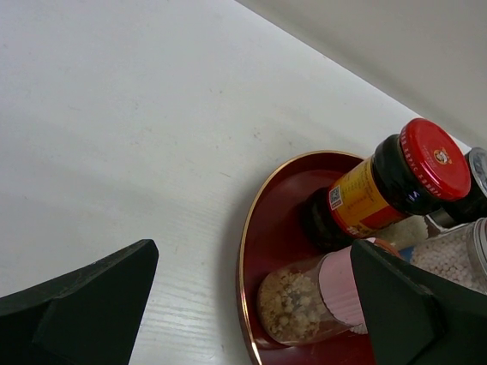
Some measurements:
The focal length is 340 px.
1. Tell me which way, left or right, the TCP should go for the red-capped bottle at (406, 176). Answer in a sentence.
I'm going with right.
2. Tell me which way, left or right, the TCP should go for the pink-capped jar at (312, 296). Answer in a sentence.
I'm going with right.
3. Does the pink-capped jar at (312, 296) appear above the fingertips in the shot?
No.
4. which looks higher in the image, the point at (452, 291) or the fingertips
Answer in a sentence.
In the image, the fingertips appear higher than the point at (452, 291).
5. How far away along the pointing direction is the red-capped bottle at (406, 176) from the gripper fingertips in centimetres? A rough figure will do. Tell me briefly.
8 cm forward.
